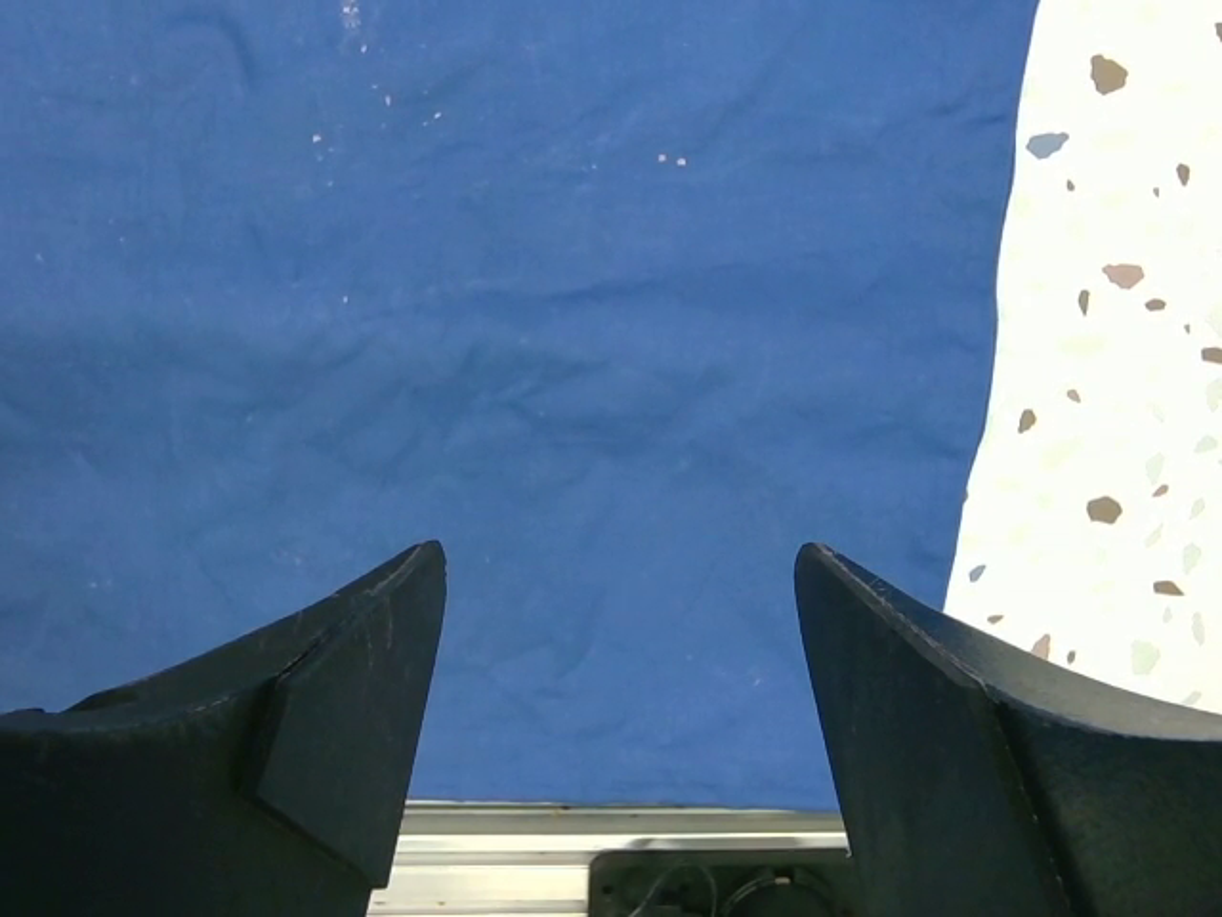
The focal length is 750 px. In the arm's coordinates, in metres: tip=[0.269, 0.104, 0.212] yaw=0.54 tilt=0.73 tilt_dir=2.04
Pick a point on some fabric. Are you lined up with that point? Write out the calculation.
Fabric: at (600, 297)
Going straight down, the gripper lands at: (597, 445)
Offset right in the picture ≈ 0.002 m
Offset up in the picture ≈ 0.065 m
Picture right, in the arm's axes = (cos(yaw), sin(yaw)) = (cos(0.54), sin(0.54)) = (0.858, 0.514)
Picture up, in the arm's axes = (-sin(yaw), cos(yaw)) = (-0.514, 0.858)
Move = offset right · picture right + offset up · picture up = 0.002 · (0.858, 0.514) + 0.065 · (-0.514, 0.858) = (-0.032, 0.057) m
New position = tip + move = (0.269, 0.104) + (-0.032, 0.057) = (0.237, 0.161) m
Length of the move = √((-0.032)² + 0.057²) = 0.065 m
Lined up (within 0.02 m)? 0.065 ≥ 0.02, so no
